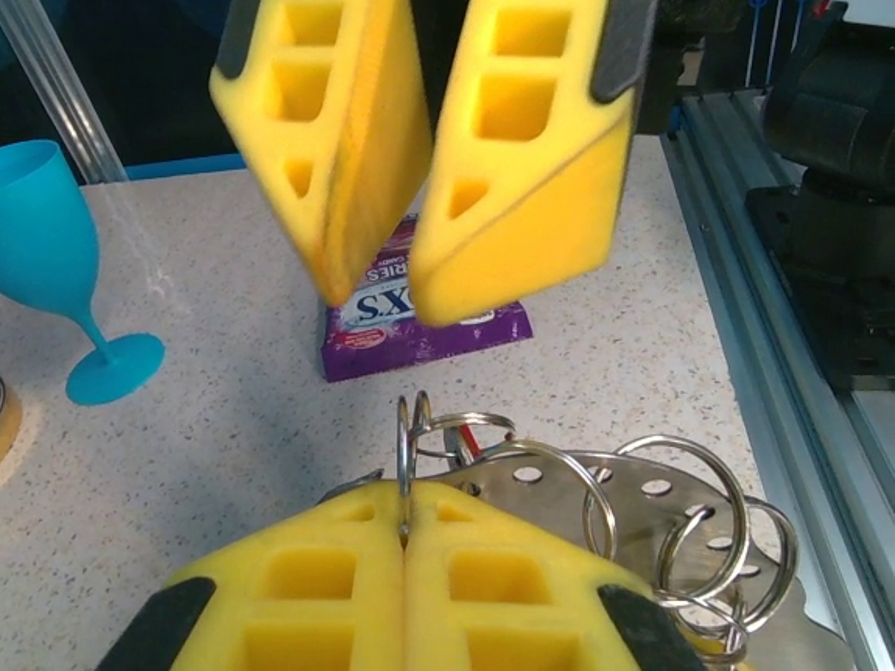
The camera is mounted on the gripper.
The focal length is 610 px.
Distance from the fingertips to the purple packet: 304 millimeters.
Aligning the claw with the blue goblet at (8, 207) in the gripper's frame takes 221 millimeters to the left and 34 millimeters down.
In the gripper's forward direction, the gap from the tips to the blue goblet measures 247 millimeters.
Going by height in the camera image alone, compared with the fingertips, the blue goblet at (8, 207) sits higher.
